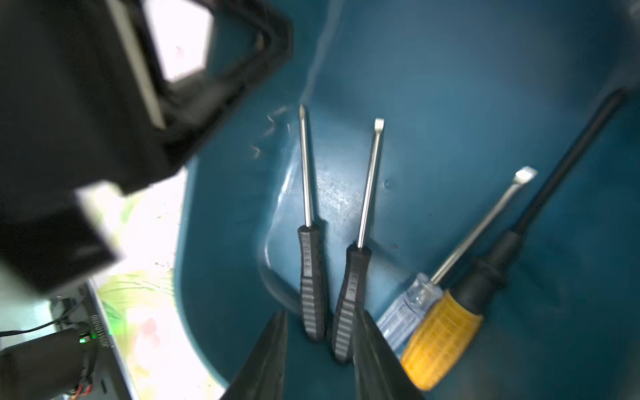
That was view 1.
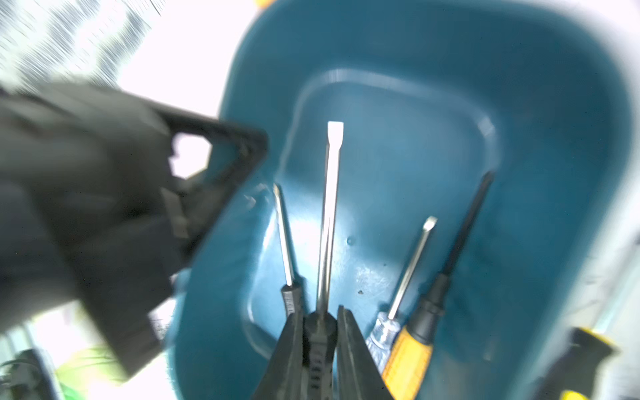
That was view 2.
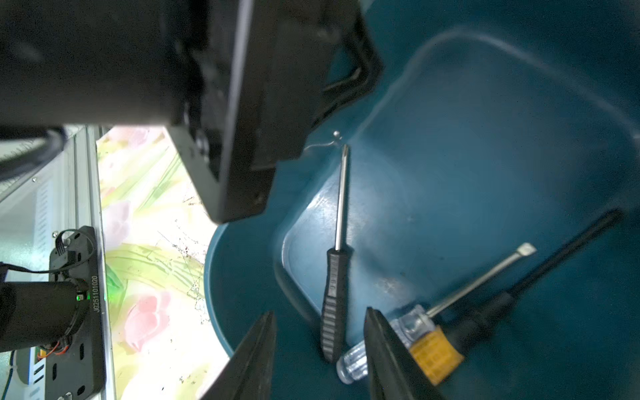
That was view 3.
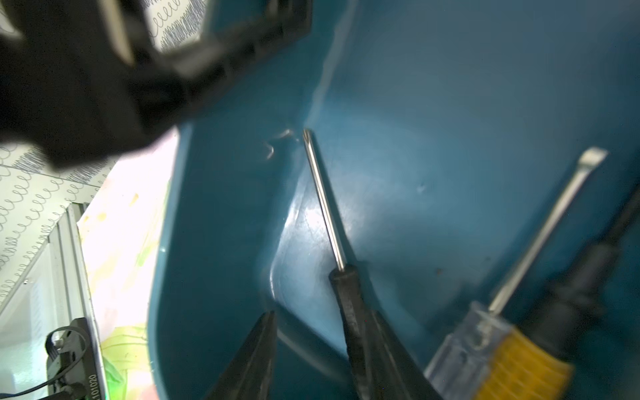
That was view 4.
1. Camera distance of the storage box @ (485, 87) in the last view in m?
0.097m.
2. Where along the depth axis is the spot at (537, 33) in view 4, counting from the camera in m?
0.091m.
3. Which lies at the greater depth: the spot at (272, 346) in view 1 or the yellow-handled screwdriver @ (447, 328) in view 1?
The yellow-handled screwdriver @ (447, 328) in view 1.
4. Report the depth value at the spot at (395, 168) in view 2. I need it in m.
0.158m.
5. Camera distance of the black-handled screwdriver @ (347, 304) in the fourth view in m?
0.117m.
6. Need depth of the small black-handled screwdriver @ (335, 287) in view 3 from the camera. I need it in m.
0.160m.
